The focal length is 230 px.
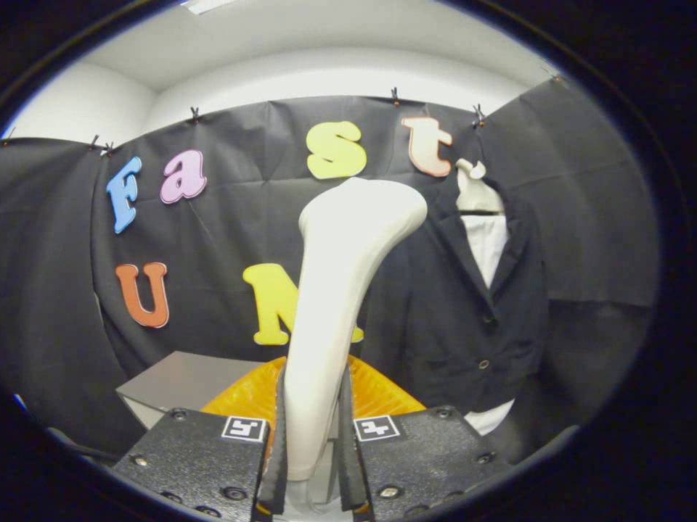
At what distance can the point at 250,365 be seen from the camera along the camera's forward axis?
1.790 feet

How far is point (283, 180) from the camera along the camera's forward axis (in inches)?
25.83

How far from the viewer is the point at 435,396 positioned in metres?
0.39

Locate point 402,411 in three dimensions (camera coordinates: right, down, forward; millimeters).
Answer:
(25, 70, 75)

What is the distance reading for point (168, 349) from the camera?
65.9 centimetres

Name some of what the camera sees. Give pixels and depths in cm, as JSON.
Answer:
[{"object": "grey box", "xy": [178, 383], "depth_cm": 37.0}, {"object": "dark blazer", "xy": [462, 304], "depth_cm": 40.2}, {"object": "white shirt", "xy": [486, 243], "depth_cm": 41.8}, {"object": "white garment steamer", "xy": [338, 290], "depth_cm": 12.4}]

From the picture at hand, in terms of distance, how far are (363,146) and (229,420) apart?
2.596 feet

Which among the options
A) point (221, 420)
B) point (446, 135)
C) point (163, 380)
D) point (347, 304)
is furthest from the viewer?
point (446, 135)

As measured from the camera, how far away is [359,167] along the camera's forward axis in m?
0.67

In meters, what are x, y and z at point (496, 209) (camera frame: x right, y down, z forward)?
(0.329, -0.128, 0.426)

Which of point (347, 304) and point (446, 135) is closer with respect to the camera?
point (347, 304)

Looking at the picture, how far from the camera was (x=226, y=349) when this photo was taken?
684 mm

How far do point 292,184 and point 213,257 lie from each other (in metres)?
0.36

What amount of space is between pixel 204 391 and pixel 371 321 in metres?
0.42

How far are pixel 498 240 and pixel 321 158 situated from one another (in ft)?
1.84

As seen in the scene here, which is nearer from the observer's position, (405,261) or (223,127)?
(405,261)

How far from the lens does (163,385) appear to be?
13.35 inches

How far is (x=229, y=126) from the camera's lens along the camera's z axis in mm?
605
